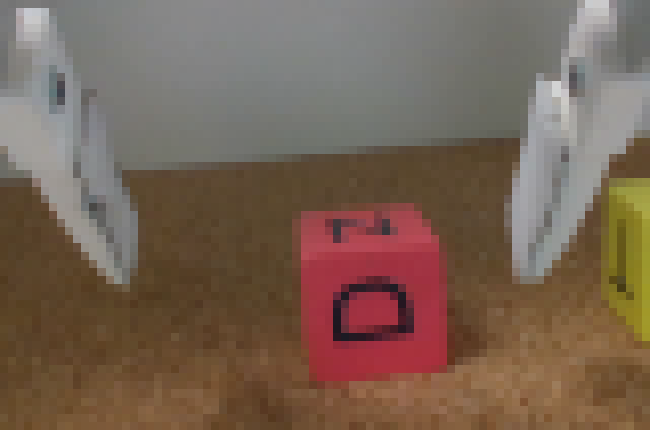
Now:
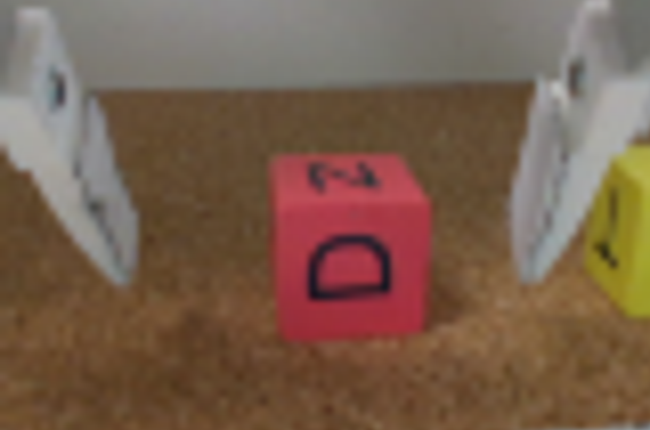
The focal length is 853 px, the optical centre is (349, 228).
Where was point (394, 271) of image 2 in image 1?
[413, 312]
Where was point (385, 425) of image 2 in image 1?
out of view
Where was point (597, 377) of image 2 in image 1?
[611, 400]
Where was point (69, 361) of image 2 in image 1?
[120, 411]
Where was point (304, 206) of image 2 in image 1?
[325, 256]
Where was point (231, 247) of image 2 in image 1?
[268, 302]
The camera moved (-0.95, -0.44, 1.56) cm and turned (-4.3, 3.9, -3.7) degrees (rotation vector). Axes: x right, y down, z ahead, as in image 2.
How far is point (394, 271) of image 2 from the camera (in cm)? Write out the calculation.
Same point in image 1: (413, 312)
Lens distortion: small
Without the rotation = (413, 312) rotated by (4.3, -3.9, 3.7) degrees = (351, 250)
Shift in x = 351 - 394 = -43 px
Pixels from centre = 351 - 349 = 2 px
Depth = (focal length * move right - pixels from centre * move ahead) / shift = (853 * (-0.95) - 2 * 1.56) / (-43) = (-810.35 - 3.12) / (-43) = -813.47 / (-43) = 18.9 cm
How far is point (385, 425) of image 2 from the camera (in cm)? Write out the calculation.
Same point in image 1: out of view, so can't triangulate
Depth by eye: about 16.8 cm
